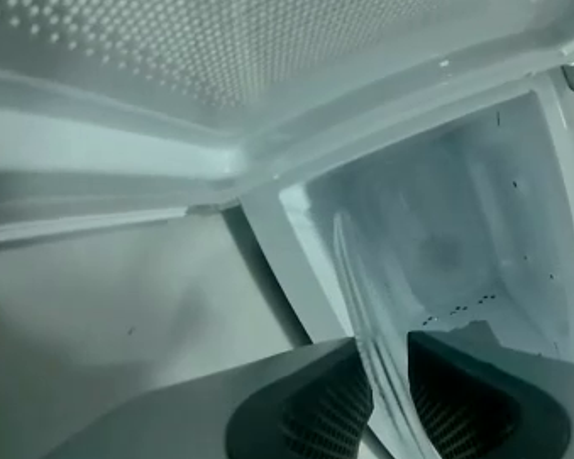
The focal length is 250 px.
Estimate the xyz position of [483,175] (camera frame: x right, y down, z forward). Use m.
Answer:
(0.267, -0.076, 0.277)

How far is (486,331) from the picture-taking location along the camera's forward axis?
26.5 centimetres

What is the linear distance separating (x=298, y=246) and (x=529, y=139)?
18.5 cm

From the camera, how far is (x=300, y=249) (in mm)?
170

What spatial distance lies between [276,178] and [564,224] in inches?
8.05

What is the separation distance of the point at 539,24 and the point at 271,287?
228mm

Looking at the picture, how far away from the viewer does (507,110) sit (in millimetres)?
132

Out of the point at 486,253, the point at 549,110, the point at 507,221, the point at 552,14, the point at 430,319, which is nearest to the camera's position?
the point at 552,14

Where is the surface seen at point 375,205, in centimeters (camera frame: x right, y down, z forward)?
(13.5, -3.7, 38.2)

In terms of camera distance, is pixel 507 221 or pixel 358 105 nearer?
pixel 358 105

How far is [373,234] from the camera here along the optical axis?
1.282ft

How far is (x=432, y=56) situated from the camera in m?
0.076

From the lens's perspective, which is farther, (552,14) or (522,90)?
(522,90)

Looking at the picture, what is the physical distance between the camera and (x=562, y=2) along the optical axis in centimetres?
3.4

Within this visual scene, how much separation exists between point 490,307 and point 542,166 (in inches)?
11.19

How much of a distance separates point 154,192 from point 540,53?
0.170m

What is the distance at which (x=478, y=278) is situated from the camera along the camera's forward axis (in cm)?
34.0

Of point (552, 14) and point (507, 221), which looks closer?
point (552, 14)

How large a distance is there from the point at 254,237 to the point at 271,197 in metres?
0.046

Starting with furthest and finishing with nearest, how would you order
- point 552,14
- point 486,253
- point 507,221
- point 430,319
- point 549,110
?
point 430,319
point 486,253
point 507,221
point 549,110
point 552,14

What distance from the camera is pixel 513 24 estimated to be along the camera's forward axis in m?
0.053

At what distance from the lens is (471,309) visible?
325 millimetres

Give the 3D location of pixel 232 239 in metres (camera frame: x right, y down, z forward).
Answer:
(-0.038, 0.007, 0.191)
